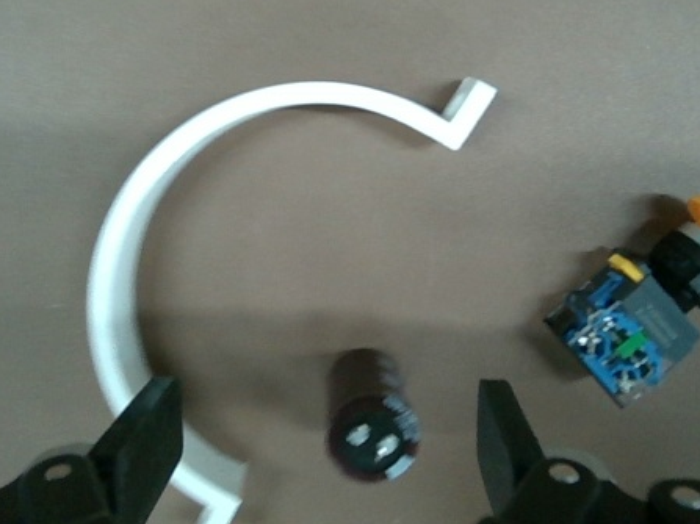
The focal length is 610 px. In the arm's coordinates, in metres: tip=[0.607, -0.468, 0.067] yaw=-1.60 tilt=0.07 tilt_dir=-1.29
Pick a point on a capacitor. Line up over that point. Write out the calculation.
Capacitor: pixel (373, 435)
Spot straight below the gripper: (328, 342)
Gap right in the image ≈ 0.014 m
Gap up in the image ≈ -0.016 m
Image right, in the arm's axes = (cos(yaw), sin(yaw)) = (cos(-1.60), sin(-1.60)) = (-0.029, -1.000)
Image up, in the arm's axes = (-sin(yaw), cos(yaw)) = (1.000, -0.029)
Move = gap right · image right + gap up · image up = 0.014 · (-0.029, -1.000) + (-0.016) · (1.000, -0.029) = (-0.016, -0.014) m
New position = tip + move = (0.607, -0.468) + (-0.016, -0.014) = (0.591, -0.482) m
Length of the move = √((-0.016)² + (-0.014)²) = 0.021 m
Lined up to begin with (within 0.02 m)? 0.021 ≥ 0.02, so no
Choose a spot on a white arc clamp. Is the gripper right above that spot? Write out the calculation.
White arc clamp: pixel (207, 476)
Spot straight below the gripper: (328, 342)
Gap right in the image ≈ -0.044 m
Gap up in the image ≈ -0.041 m
Image right, in the arm's axes = (cos(yaw), sin(yaw)) = (cos(-1.60), sin(-1.60)) = (-0.029, -1.000)
Image up, in the arm's axes = (-sin(yaw), cos(yaw)) = (1.000, -0.029)
Move = gap right · image right + gap up · image up = -0.044 · (-0.029, -1.000) + (-0.041) · (1.000, -0.029) = (-0.040, 0.045) m
New position = tip + move = (0.607, -0.468) + (-0.040, 0.045) = (0.567, -0.423) m
Length of the move = √((-0.040)² + 0.045²) = 0.060 m
Lined up (within 0.02 m)? 0.060 ≥ 0.02, so no
